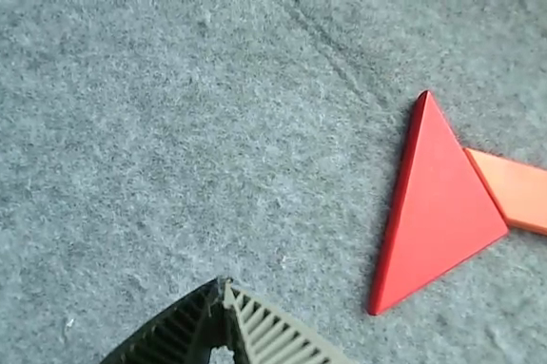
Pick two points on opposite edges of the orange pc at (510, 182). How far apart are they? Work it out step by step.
Actual span ≈ 2.4 cm
Endpoints: (502, 215), (516, 161)
Span in pixels = √((516 − 502)² + (215 − 161)²) = 56 px
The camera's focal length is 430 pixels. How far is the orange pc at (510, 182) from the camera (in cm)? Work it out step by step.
Distance from the camera = focal length × actual span / span in pixels = 430 × 2.4 / 56 = 18.4 cm
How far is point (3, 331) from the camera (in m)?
0.156
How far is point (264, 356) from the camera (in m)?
0.096
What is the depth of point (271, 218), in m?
0.173
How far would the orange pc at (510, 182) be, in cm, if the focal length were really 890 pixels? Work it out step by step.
Distance from the camera = focal length × actual span / span in pixels = 890 × 2.4 / 56 = 38.1 cm
